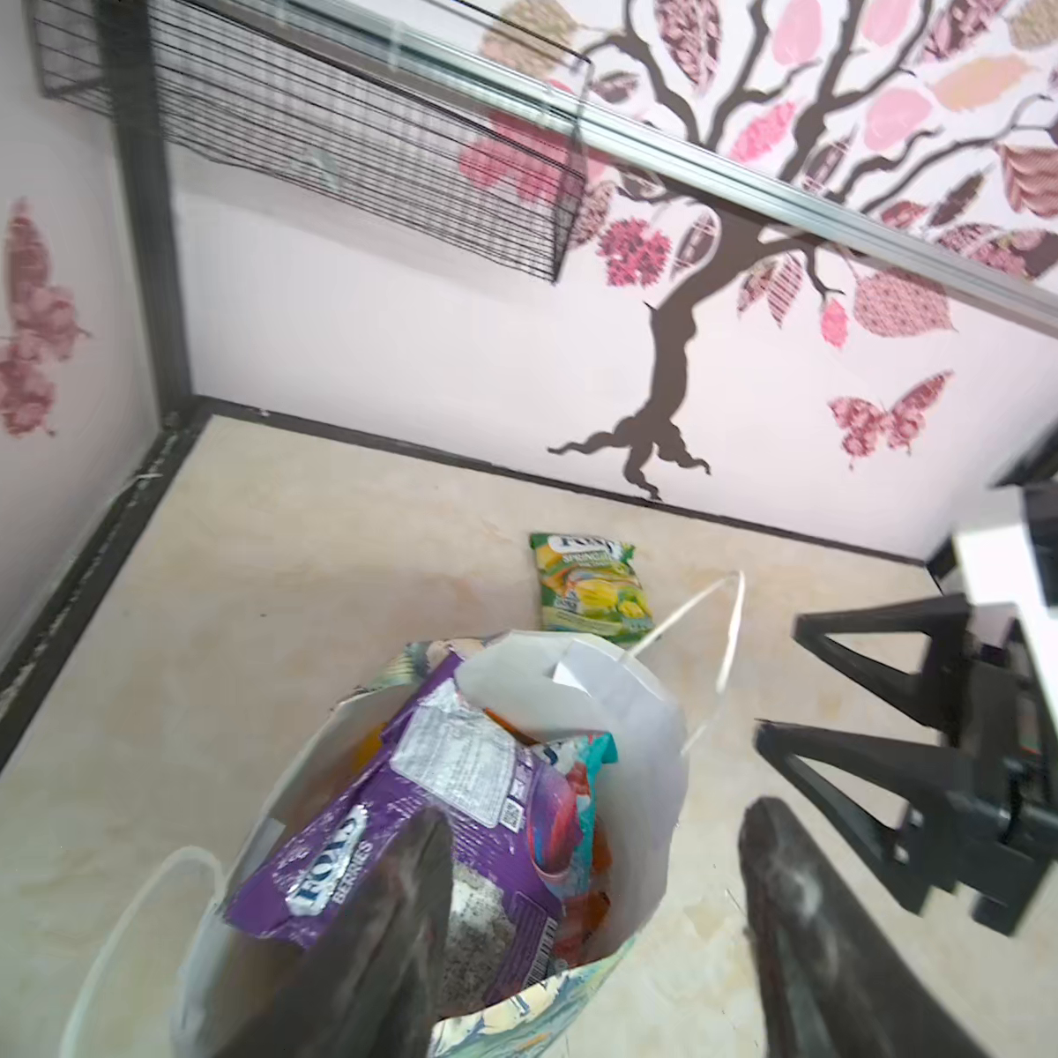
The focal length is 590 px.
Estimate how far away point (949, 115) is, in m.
0.61
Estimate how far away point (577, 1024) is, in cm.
43.9
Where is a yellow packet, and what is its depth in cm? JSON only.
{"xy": [587, 582], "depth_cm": 68.2}
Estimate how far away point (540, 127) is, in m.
0.56
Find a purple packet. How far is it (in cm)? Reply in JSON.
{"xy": [452, 762], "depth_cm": 29.7}
